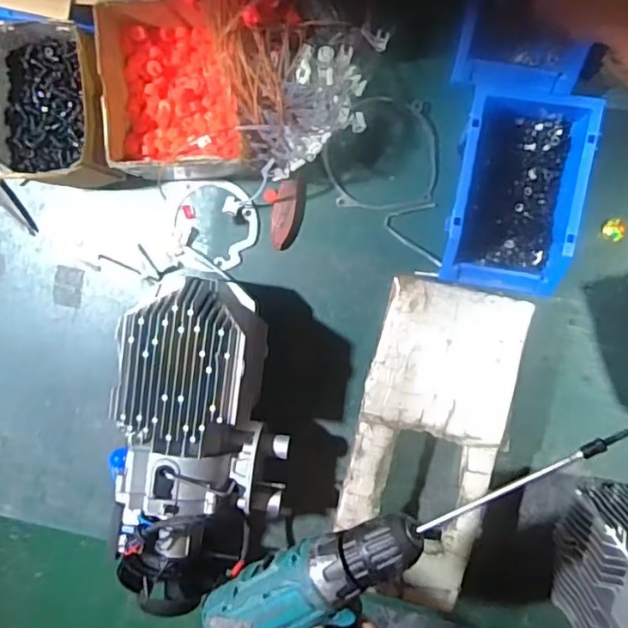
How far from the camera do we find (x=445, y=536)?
0.590m

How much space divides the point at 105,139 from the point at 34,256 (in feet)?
0.693

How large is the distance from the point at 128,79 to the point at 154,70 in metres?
0.028

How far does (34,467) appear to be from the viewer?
72.0cm

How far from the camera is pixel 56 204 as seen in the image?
2.234ft

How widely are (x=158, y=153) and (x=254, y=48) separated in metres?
0.149

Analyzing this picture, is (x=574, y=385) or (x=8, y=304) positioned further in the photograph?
(x=8, y=304)

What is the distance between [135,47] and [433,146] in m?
0.316

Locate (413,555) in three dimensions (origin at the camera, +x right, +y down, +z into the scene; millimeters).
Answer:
(66, 160, 387)

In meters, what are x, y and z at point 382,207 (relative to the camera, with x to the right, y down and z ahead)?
(0.073, -0.114, 0.627)

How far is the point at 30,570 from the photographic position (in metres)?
1.522

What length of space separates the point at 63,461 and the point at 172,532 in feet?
0.648

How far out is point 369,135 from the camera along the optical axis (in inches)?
24.44

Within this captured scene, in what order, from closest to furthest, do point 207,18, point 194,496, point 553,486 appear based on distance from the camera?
1. point 207,18
2. point 194,496
3. point 553,486

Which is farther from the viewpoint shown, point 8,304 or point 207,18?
point 8,304

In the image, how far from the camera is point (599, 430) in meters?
0.611

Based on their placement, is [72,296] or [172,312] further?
[72,296]

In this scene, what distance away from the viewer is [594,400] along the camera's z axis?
61.1cm

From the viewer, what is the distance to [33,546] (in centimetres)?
150.6

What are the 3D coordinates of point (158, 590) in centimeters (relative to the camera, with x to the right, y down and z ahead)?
(-15.7, 27.9, 59.4)

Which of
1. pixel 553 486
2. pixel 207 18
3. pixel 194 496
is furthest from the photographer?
pixel 553 486

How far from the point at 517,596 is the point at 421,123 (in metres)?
0.529

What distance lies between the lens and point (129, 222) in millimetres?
665
